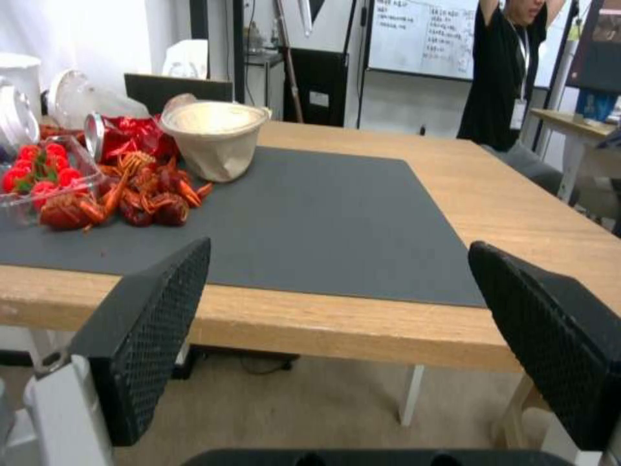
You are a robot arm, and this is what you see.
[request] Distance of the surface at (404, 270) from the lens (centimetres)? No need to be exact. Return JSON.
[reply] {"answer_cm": 32}
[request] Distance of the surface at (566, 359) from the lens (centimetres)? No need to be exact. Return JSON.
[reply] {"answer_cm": 8}
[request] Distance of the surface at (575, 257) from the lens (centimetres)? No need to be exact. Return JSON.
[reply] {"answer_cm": 36}
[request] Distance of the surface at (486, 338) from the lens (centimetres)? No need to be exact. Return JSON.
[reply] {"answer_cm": 25}
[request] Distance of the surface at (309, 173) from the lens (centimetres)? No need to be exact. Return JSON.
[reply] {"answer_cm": 54}
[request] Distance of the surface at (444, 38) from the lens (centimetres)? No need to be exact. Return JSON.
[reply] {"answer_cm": 231}
